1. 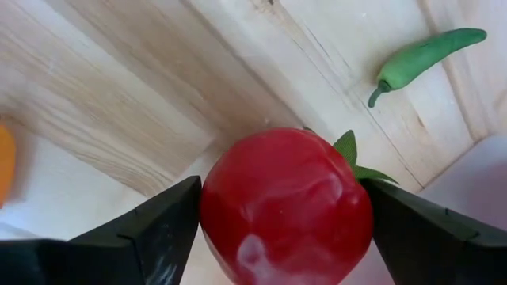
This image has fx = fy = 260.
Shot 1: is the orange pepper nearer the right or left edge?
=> Left
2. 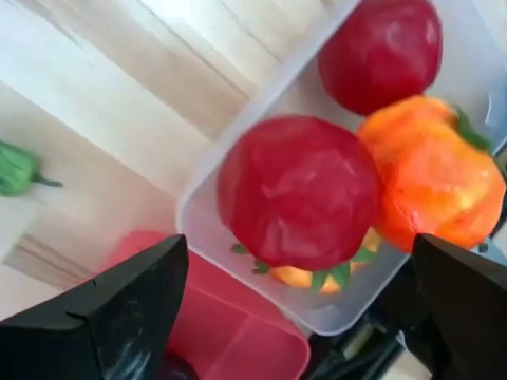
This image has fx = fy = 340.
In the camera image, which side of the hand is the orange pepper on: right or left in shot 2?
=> Right
